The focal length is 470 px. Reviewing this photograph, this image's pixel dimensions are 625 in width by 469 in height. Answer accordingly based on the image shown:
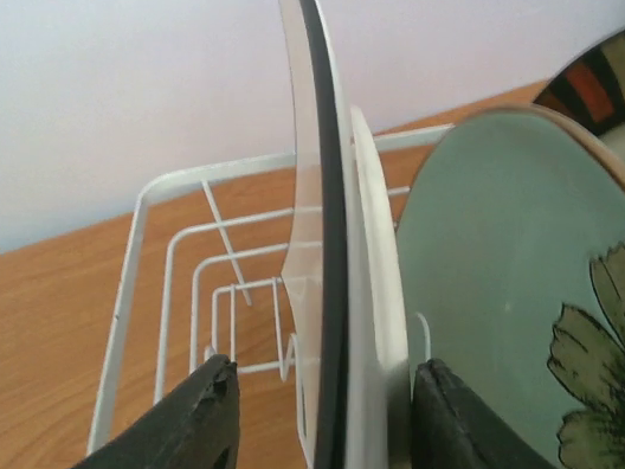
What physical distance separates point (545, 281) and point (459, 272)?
0.168 ft

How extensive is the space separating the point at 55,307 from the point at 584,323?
0.36m

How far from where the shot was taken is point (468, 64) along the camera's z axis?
438mm

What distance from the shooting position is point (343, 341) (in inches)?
3.04

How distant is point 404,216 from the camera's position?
24.7 cm

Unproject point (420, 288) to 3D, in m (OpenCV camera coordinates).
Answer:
(0.055, 0.027, 0.236)

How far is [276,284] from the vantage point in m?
0.34

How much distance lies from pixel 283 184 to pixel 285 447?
23.0cm

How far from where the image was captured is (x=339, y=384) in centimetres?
7.5

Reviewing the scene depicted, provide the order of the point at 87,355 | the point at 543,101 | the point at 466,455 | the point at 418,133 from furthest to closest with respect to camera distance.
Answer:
the point at 87,355 → the point at 418,133 → the point at 543,101 → the point at 466,455

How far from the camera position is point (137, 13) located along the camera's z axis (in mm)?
319

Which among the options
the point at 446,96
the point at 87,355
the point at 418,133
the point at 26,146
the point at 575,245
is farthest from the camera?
the point at 446,96

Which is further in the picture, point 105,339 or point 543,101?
point 105,339

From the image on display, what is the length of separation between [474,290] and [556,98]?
3.82 inches

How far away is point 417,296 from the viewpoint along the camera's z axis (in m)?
0.24

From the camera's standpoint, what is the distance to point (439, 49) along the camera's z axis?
416 mm

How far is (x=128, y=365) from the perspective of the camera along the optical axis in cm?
32.0

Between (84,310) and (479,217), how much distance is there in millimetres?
301

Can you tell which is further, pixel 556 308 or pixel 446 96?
pixel 446 96

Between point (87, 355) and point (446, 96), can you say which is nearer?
point (87, 355)

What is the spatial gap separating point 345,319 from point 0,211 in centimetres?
41.9

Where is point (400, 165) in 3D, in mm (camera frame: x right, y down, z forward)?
(81, -64, 424)

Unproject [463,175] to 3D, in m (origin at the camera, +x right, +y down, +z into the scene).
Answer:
(0.064, -0.025, 0.195)
